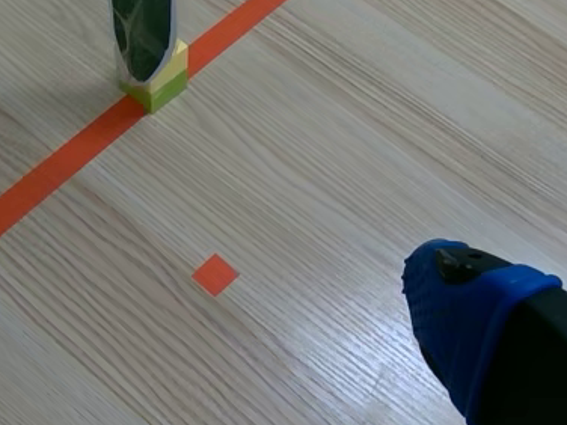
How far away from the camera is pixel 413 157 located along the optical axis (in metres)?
0.393

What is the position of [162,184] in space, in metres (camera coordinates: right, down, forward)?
(-0.074, -0.017, 0.355)

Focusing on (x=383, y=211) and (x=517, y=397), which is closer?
(x=517, y=397)

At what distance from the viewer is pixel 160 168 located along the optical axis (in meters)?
0.360

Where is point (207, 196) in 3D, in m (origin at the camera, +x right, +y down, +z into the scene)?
(-0.046, -0.009, 0.356)

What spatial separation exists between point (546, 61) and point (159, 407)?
37.0cm

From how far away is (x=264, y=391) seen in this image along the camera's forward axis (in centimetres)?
30.7

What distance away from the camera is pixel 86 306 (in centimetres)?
31.2

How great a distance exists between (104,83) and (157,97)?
4.1 centimetres

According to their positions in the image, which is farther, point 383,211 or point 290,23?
point 290,23

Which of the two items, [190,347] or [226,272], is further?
[226,272]

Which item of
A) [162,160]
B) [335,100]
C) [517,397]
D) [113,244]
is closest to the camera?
[517,397]

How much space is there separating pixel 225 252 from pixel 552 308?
0.263m

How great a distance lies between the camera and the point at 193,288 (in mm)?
327

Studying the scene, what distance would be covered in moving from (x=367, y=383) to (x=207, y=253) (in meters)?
0.114

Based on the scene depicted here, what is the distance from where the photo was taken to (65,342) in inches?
11.86

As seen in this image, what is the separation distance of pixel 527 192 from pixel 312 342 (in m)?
0.180

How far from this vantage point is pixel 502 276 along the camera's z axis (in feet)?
0.314

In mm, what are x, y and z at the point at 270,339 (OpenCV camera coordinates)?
(-7, 70, 320)

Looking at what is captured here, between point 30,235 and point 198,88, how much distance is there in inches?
5.70

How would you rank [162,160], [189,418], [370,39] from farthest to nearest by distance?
1. [370,39]
2. [162,160]
3. [189,418]

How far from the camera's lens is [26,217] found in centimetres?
33.0

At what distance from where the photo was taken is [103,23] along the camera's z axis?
406 mm
